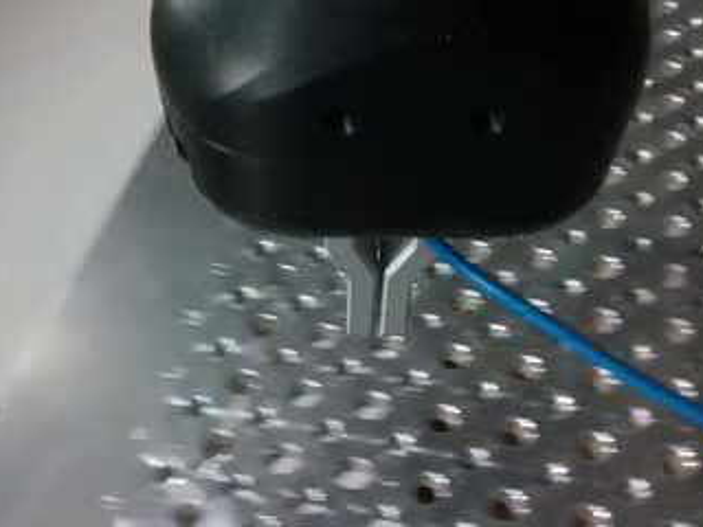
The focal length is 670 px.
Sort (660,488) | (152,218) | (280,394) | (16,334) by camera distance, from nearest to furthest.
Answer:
(660,488)
(280,394)
(16,334)
(152,218)

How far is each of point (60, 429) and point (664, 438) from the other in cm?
17.0

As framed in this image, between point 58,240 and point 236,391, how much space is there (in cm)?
9.8

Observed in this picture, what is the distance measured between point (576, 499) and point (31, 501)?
14.6 centimetres

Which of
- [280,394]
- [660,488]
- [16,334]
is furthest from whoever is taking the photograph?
[16,334]

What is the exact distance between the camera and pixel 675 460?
17.6 cm

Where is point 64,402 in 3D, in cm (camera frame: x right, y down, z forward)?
(-8.7, 4.2, 19.9)

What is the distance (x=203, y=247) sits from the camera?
0.232 m

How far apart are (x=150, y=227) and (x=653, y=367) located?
0.170 meters

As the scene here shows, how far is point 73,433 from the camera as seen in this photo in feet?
0.631

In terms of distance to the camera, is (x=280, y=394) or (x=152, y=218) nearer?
(x=280, y=394)

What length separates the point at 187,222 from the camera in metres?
0.239

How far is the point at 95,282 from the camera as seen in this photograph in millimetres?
226

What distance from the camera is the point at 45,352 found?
0.689ft

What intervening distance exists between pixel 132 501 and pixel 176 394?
3.3cm

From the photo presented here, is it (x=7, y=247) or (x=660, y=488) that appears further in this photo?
(x=7, y=247)

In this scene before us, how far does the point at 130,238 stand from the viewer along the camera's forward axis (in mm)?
237

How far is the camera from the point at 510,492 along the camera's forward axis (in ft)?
0.571

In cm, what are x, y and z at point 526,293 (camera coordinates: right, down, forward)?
(5.4, 0.9, 21.0)

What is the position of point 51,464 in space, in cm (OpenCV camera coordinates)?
(-8.6, 5.7, 18.7)

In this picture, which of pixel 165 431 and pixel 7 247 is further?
pixel 7 247

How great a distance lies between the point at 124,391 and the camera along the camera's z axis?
0.199m

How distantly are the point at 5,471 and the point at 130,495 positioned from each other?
0.129 ft
